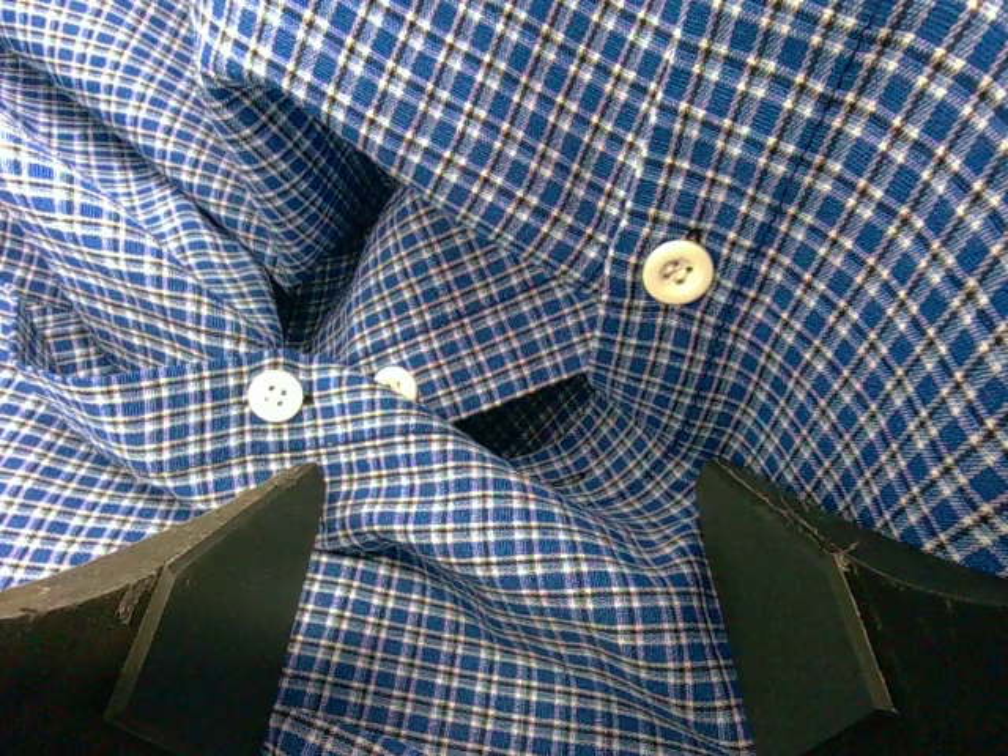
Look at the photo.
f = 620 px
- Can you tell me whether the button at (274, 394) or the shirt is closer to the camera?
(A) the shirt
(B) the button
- A
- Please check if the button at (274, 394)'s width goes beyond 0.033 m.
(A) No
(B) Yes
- A
